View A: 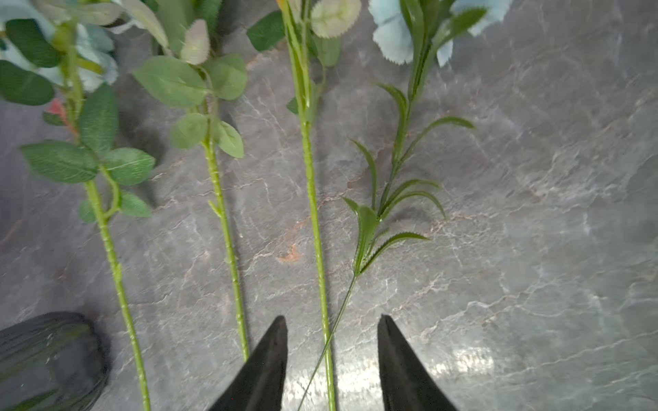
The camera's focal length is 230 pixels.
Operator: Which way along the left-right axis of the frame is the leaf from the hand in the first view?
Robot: Left.
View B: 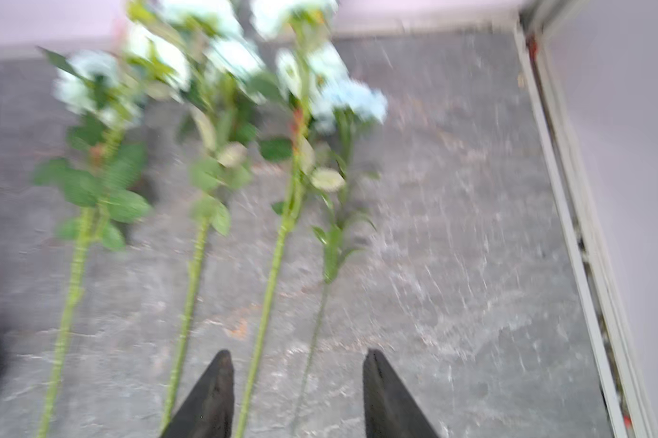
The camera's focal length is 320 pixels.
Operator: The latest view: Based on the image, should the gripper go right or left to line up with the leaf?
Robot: Left.
